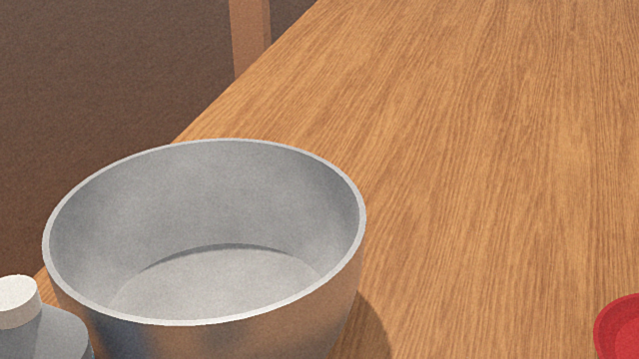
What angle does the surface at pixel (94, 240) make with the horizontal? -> 81 degrees
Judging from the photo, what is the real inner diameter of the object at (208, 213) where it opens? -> 22.3 cm
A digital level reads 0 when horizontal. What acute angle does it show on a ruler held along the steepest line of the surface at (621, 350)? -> 0 degrees
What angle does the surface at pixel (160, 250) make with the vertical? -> 22 degrees
